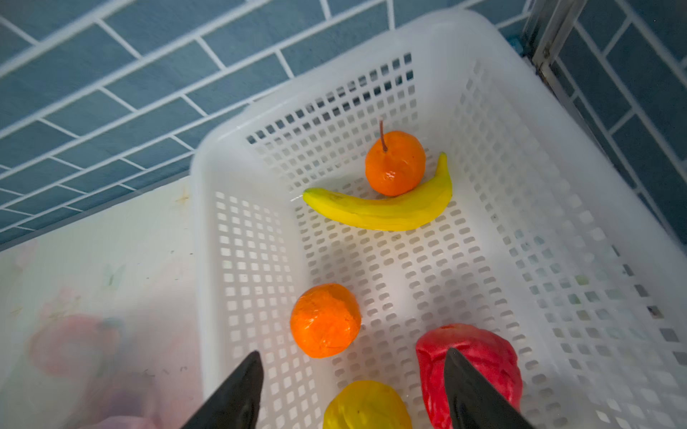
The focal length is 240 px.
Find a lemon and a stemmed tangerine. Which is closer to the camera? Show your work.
Lemon: at (365, 404), depth ≈ 16.8 cm
Stemmed tangerine: at (394, 163), depth ≈ 22.8 cm
Comparison: 16.8 < 22.8
Answer: lemon
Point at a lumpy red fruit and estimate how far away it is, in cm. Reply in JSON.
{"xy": [483, 349], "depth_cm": 15.9}
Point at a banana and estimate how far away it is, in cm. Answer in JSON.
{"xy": [380, 211], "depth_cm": 23.1}
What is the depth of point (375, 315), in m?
0.238
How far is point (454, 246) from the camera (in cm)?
23.7
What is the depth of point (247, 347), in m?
0.181
